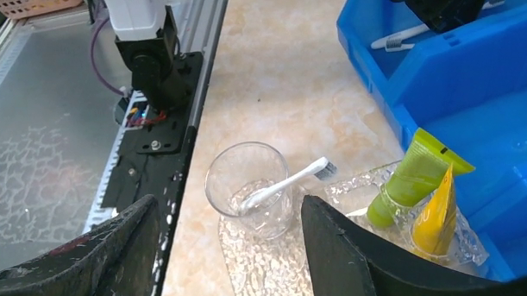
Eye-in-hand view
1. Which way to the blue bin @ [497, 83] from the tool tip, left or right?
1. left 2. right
2
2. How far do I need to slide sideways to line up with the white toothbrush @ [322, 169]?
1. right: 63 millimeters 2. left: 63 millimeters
1
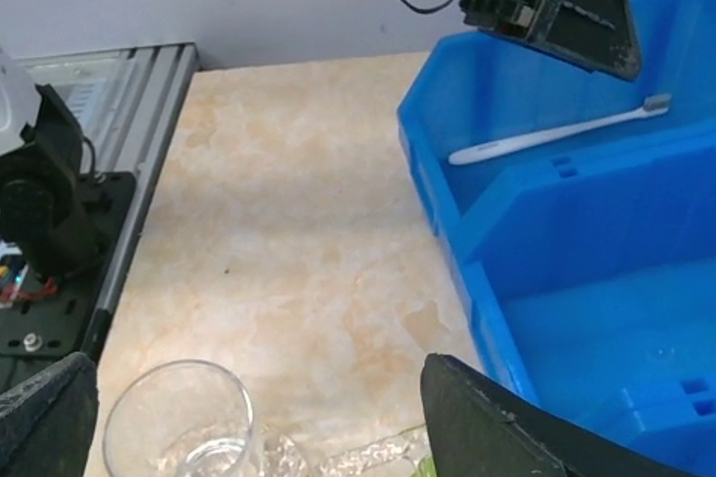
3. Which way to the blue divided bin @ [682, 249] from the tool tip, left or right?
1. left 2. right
2
